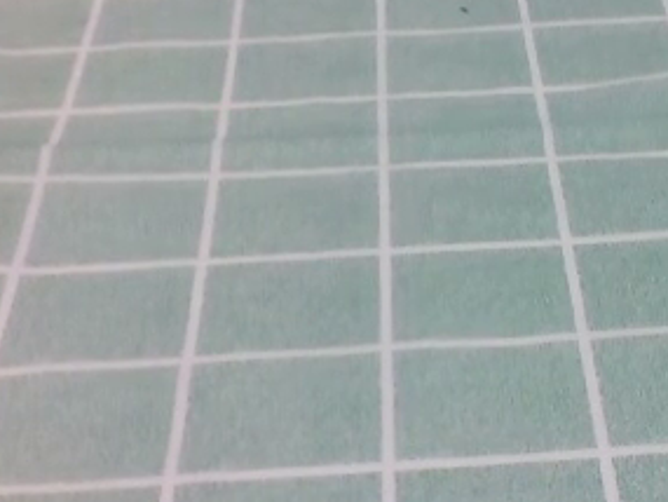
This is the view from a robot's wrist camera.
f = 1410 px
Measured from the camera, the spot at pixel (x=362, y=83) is 0.45 m away.
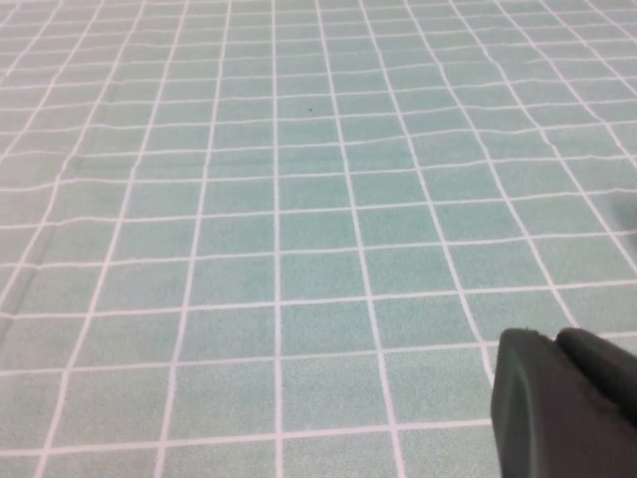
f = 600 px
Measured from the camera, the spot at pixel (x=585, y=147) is 0.41 m away.
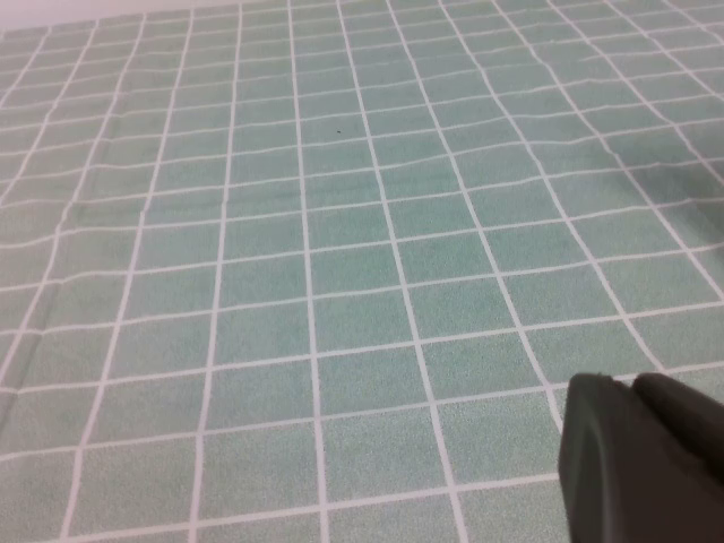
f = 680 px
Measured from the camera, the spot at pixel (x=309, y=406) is 0.29 m away.
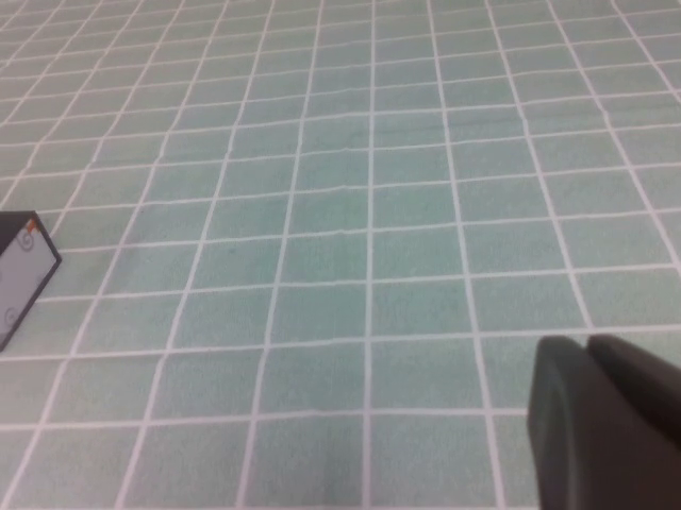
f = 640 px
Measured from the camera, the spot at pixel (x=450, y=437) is 0.26 m away.
